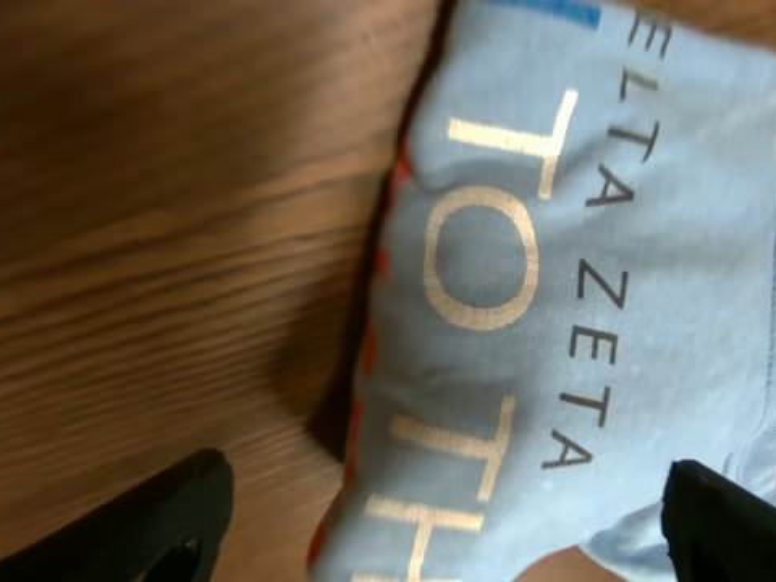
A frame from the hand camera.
(1) What's the approach-axis offset to the light blue fabric at (742, 243) from the fingertips?
Solution: 0.079 metres
(2) Tell me whether the light blue fabric at (742, 243) is above or below the gripper axis in the wrist view, and how far.
Solution: up 0.015 metres
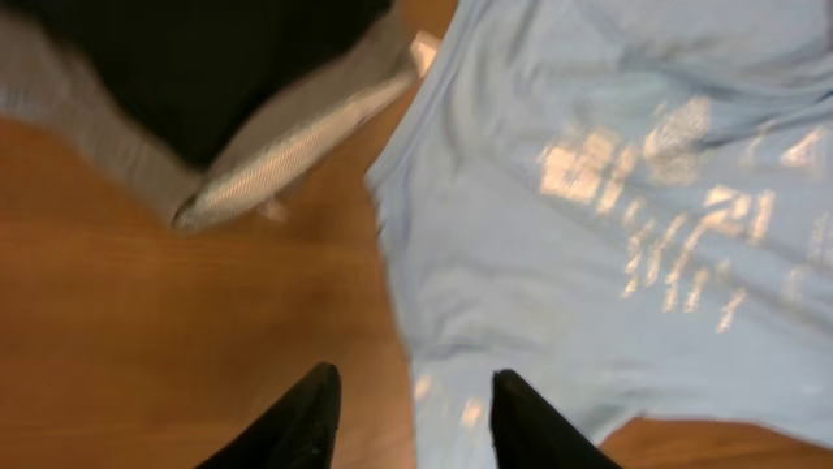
(3) What's the approach-axis offset to the light blue fabric at (600, 175) from the fingertips?
Solution: 0.310 metres
